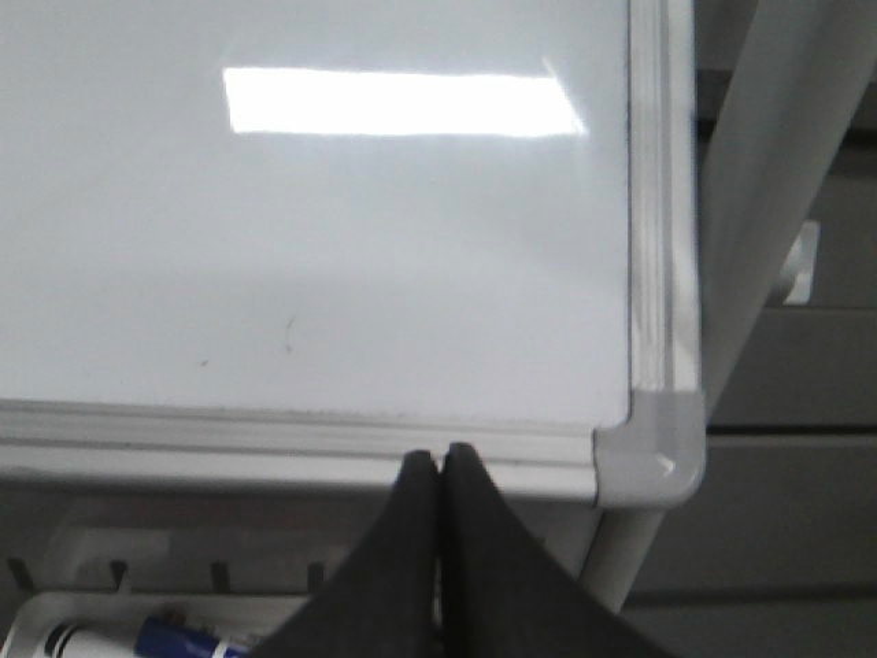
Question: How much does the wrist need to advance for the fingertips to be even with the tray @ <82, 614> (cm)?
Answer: 13.8 centimeters

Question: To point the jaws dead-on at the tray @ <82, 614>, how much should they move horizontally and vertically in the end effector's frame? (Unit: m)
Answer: left 0.159 meters; down 0.159 meters

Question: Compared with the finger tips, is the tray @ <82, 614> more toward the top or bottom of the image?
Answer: bottom

